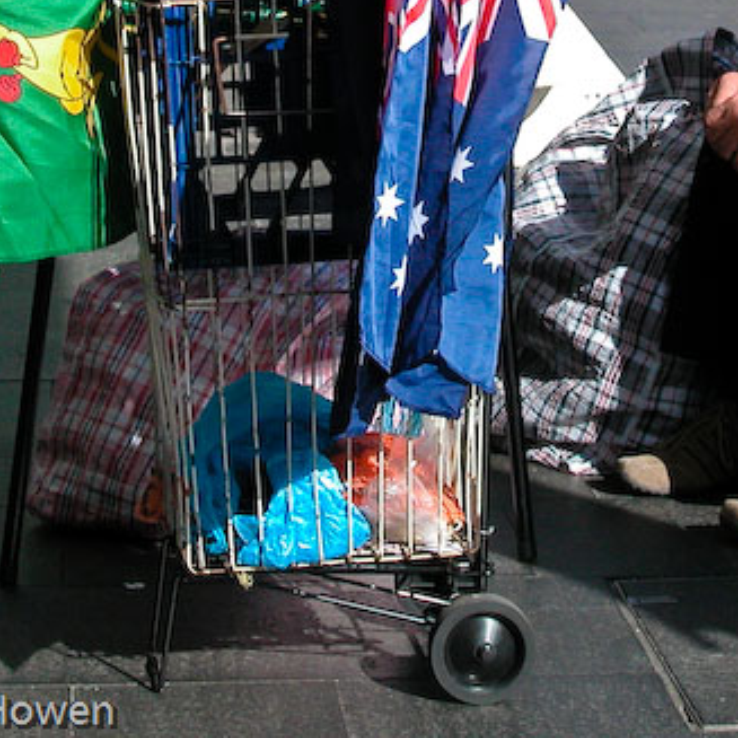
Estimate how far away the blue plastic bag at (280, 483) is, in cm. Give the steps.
Endpoints: (271, 372), (271, 570)
True span: about 30.7 cm
Apparent span = 570 - 372 = 198 px
Focal length: about 2400 px
Depth = focal length * true span / apparent span = 2400 * 30.7 / 198 = 372.1 cm
